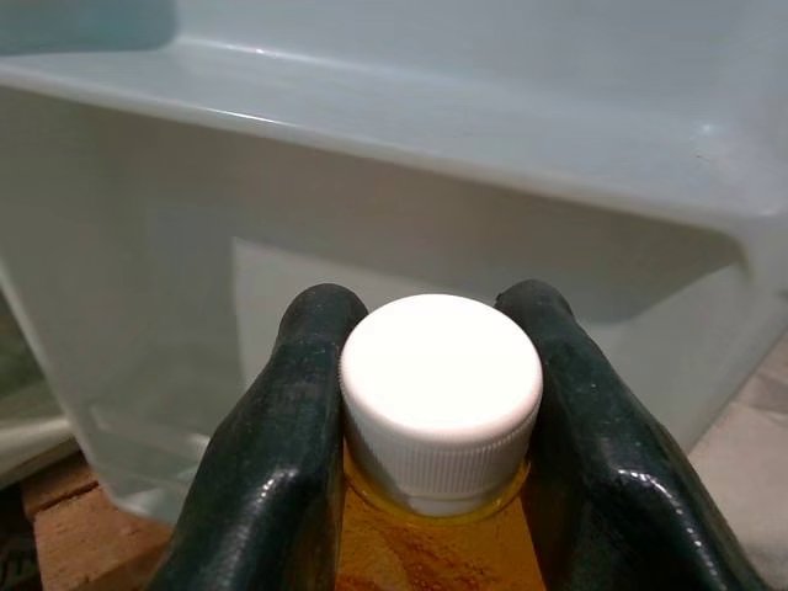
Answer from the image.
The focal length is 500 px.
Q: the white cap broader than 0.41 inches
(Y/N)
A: Y
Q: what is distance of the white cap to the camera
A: 2.6 inches
